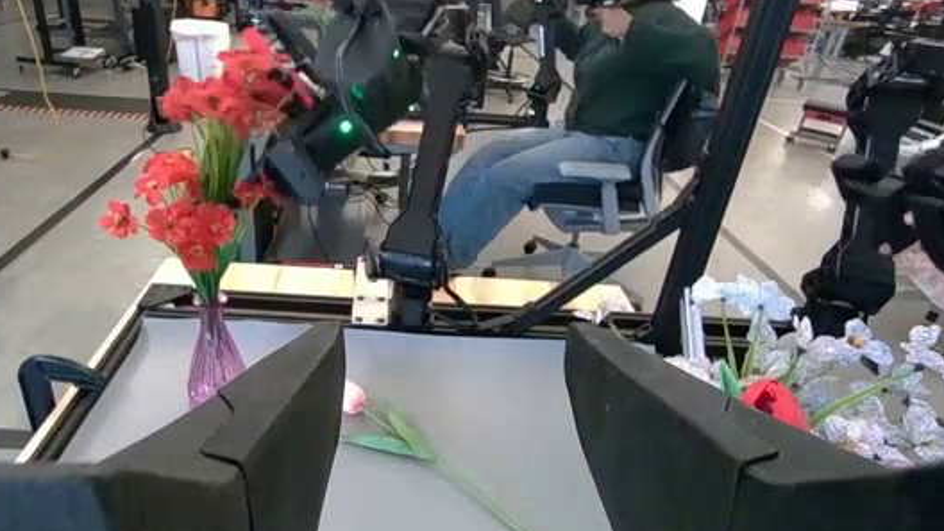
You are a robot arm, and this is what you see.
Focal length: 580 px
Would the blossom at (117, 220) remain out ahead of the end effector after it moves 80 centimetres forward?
No
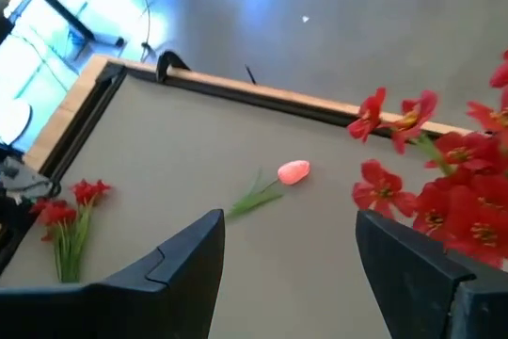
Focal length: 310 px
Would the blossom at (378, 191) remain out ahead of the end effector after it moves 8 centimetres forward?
No
